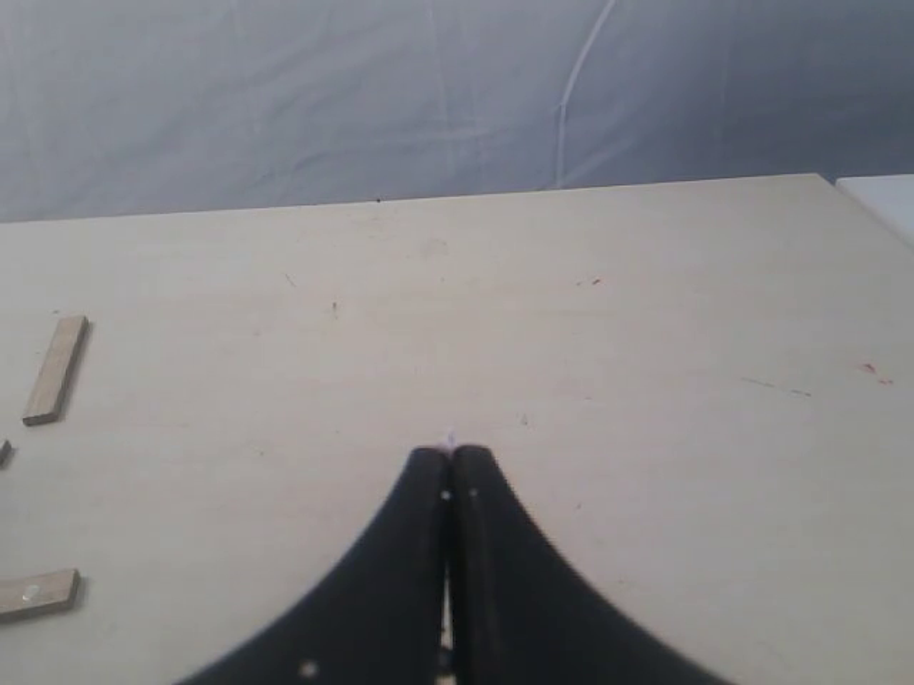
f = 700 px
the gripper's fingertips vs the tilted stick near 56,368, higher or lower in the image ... Lower
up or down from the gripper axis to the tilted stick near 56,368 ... Down
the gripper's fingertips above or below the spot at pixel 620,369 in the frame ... Below
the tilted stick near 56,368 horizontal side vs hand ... Left
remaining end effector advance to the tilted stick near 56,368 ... 33.7 centimeters
